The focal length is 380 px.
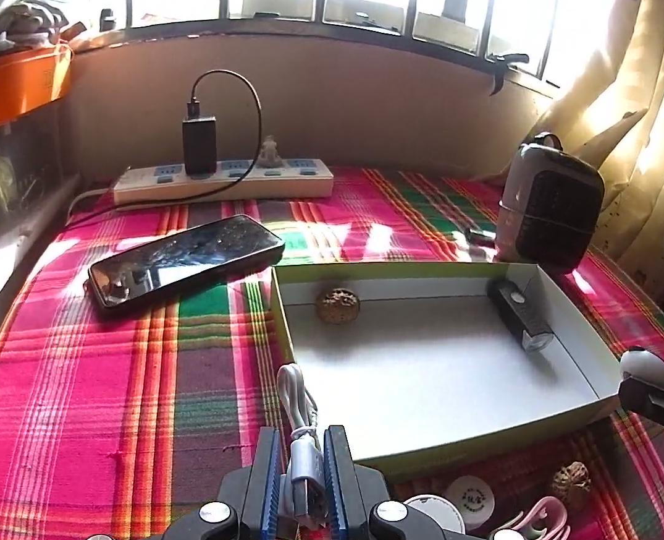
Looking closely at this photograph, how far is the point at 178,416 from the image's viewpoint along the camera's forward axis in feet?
0.615

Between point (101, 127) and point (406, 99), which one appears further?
point (406, 99)

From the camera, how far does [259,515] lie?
6.7 cm

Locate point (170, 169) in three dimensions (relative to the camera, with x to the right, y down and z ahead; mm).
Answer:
(-194, -130, 430)

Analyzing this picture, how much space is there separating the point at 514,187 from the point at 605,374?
0.656ft

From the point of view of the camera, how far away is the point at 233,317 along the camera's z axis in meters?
0.259

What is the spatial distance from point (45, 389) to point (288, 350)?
162mm

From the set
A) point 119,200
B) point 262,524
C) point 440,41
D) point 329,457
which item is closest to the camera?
point 262,524

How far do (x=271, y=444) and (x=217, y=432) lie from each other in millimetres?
101

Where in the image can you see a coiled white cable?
[305,452]

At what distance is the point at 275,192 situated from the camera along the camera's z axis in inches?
17.06

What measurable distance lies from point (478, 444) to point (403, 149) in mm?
528

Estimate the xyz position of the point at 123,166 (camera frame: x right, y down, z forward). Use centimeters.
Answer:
(-31.9, -17.6, 52.1)

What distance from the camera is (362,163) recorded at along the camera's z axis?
1.993 ft

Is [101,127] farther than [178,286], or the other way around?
[101,127]

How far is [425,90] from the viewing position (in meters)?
0.561

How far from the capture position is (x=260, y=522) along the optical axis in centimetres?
6.4

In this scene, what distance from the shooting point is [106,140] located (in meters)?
0.494
